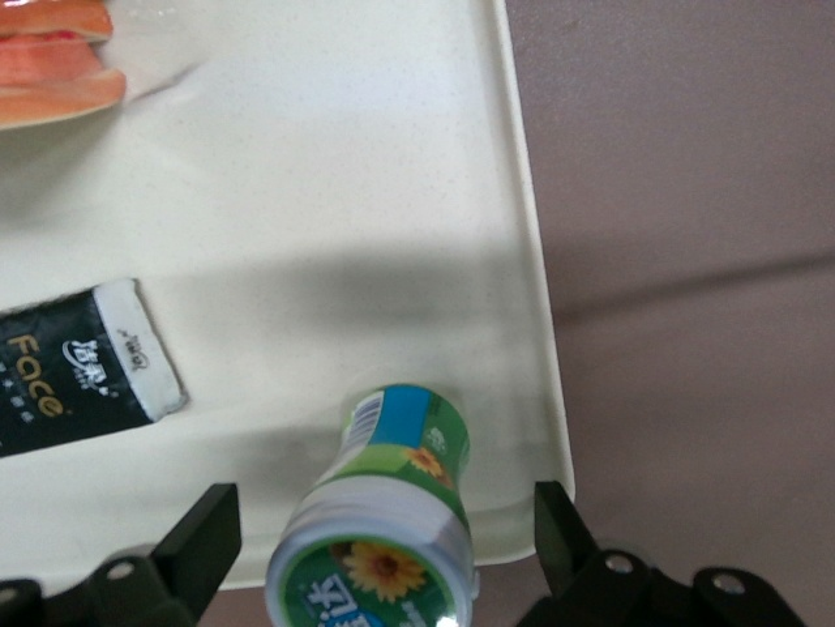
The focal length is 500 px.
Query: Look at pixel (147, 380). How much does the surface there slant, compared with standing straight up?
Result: approx. 1°
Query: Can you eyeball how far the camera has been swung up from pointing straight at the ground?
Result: approx. 17°
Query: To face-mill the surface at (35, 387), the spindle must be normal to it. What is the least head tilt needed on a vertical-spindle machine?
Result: approx. 2°
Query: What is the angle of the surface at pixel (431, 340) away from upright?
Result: approx. 90°
